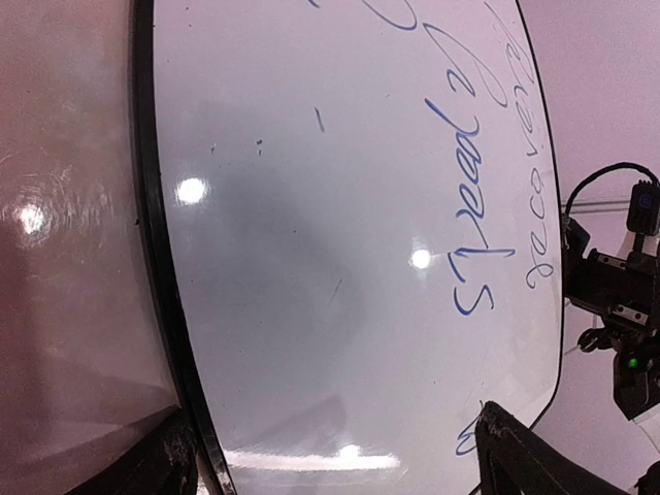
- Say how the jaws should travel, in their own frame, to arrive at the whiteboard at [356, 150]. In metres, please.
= 0.01 to the right, 0.06 up, 0.09 forward
